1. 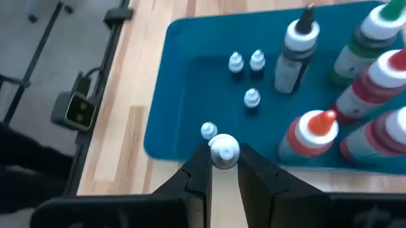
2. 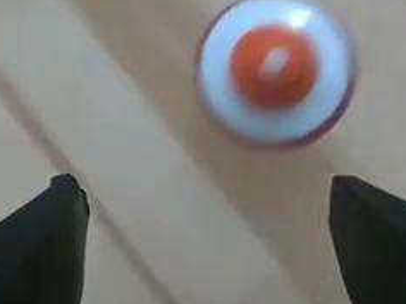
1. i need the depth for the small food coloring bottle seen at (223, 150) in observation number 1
The small food coloring bottle seen at (223, 150) in observation number 1 is at a depth of 96 mm.
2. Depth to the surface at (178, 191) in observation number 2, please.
Looking through the camera, the surface at (178, 191) in observation number 2 is about 207 mm away.
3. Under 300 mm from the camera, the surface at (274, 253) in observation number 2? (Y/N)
Y
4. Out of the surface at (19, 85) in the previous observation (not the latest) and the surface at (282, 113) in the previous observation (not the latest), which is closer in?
In the comparison between the surface at (19, 85) in the previous observation (not the latest) and the surface at (282, 113) in the previous observation (not the latest), the closer to the camera is the surface at (282, 113) in the previous observation (not the latest).
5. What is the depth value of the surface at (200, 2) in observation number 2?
The surface at (200, 2) in observation number 2 appears at a camera distance of 197 mm.
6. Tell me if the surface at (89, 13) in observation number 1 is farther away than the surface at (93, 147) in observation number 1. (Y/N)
Y
